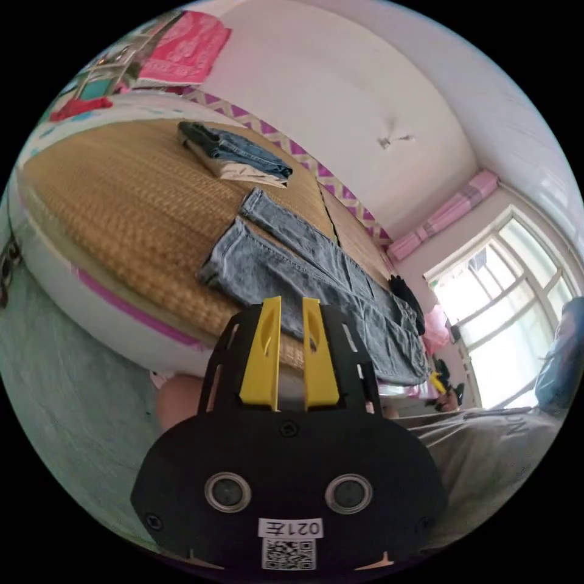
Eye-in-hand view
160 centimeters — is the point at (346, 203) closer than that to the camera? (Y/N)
N
